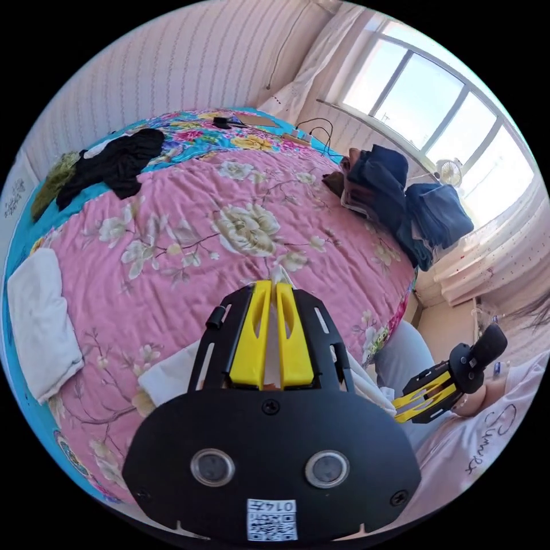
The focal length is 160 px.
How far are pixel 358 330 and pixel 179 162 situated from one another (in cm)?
74.3

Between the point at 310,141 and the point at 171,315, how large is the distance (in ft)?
3.604

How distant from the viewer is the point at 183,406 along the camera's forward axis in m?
0.042

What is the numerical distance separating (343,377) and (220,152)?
71.6 centimetres

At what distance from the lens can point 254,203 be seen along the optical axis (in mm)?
395

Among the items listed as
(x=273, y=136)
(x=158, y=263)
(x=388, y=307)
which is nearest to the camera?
(x=158, y=263)

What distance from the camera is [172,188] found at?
1.091 ft

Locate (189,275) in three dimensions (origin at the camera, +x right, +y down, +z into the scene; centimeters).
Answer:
(-16.8, -0.9, 27.8)

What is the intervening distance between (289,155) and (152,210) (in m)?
0.622

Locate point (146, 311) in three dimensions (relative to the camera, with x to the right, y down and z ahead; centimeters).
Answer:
(-22.9, 5.5, 22.2)

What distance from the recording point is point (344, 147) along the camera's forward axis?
1137mm

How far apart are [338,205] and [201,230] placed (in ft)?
1.501

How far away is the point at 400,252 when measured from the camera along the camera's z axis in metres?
0.511

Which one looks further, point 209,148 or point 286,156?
point 286,156

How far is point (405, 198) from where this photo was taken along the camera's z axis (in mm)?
418

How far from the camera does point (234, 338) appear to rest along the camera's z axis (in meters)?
0.075

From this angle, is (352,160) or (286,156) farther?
(286,156)

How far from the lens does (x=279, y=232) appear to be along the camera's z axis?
0.376 meters

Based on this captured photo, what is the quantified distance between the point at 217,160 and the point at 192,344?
54.8 cm

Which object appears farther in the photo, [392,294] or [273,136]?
[273,136]

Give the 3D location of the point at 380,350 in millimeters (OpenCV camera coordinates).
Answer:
(310, 213, 404)

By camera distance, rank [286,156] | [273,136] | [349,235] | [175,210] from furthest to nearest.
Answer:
[273,136] > [286,156] > [349,235] > [175,210]

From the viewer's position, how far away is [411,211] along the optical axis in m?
0.434
